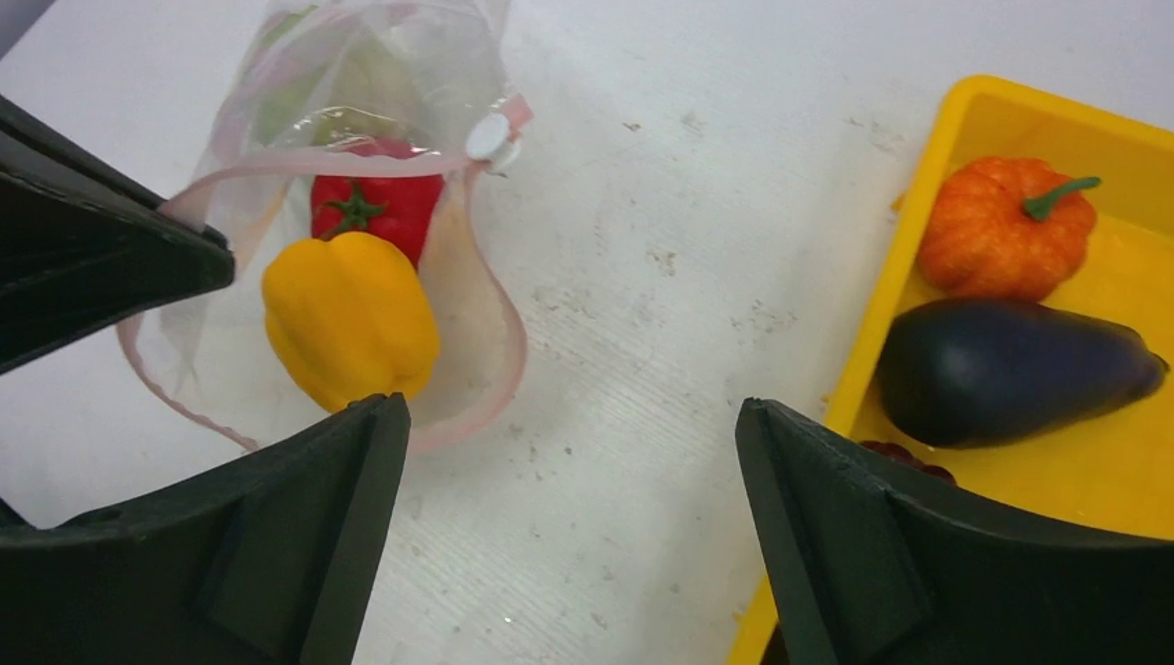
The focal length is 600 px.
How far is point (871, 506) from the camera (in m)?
0.082
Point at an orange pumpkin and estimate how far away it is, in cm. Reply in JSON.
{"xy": [1012, 218], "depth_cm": 30.0}
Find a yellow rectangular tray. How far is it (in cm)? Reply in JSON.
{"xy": [1086, 474], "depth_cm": 31.7}
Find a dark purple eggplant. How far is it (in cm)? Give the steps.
Pixel: (1000, 370)
Edge pixels: (1023, 302), (1023, 437)
Size in pixels = 437 − 302 = 135 px
Actual size ≈ 6.3 cm
Distance = focal length × actual size ÷ size in pixels = 600 × 6.3 ÷ 135 = 28.0 cm
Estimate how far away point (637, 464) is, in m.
0.343
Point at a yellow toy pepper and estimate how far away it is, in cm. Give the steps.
Pixel: (348, 312)
Edge pixels: (268, 335), (427, 304)
Size in pixels = √((427 − 268)² + (335 − 304)²) = 162 px
Actual size ≈ 7.6 cm
Distance = focal length × actual size ÷ size in pixels = 600 × 7.6 ÷ 162 = 28.1 cm
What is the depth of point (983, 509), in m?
0.079
